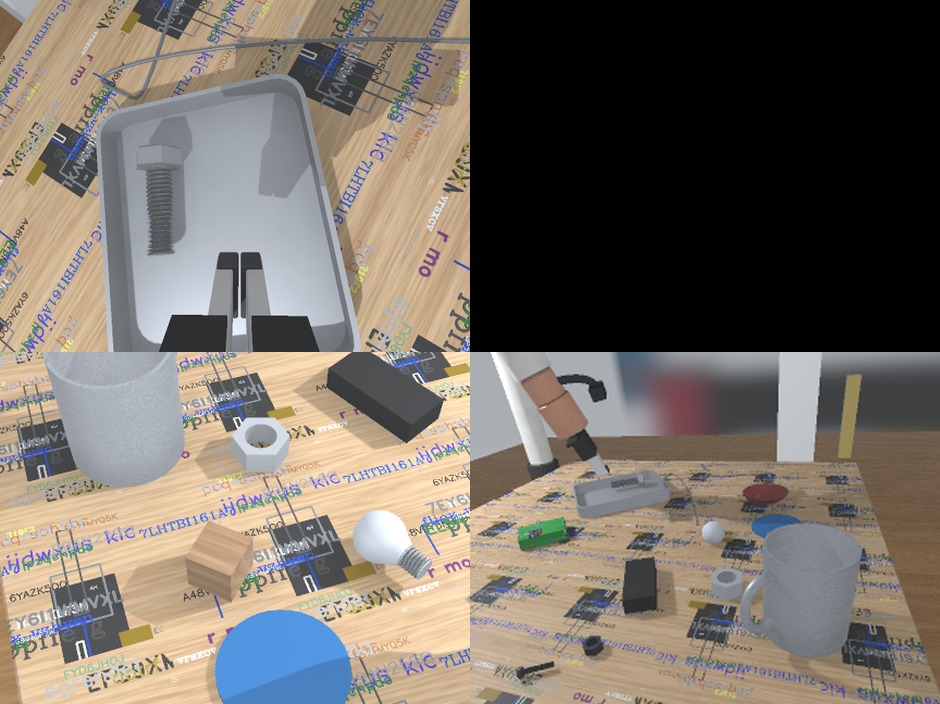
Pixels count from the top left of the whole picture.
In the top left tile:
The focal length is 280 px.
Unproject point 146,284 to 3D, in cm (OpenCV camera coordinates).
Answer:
(-6.6, 8.2, 21.3)

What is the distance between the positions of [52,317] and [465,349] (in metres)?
0.293

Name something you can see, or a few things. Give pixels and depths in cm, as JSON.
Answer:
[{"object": "tray", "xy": [219, 207], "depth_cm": 21.4}, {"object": "bolt", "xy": [160, 192], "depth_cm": 20.0}]

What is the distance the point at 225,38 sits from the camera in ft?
0.786

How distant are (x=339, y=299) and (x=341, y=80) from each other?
161mm

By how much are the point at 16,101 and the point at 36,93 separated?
0.86 inches

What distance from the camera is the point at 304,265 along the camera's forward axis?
0.646 ft

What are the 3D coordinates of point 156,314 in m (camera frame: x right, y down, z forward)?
(-0.058, 0.102, 0.208)

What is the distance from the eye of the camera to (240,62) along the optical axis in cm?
23.4

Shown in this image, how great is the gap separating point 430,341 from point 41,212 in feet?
1.007

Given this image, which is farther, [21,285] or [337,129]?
[21,285]

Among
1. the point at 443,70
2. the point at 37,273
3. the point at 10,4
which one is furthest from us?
the point at 10,4

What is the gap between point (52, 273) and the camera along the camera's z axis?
0.231 meters

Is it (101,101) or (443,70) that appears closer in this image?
(443,70)

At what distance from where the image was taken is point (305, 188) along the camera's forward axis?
0.673ft

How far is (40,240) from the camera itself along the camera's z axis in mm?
237

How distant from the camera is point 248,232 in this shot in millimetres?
207

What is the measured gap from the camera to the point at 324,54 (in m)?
0.223
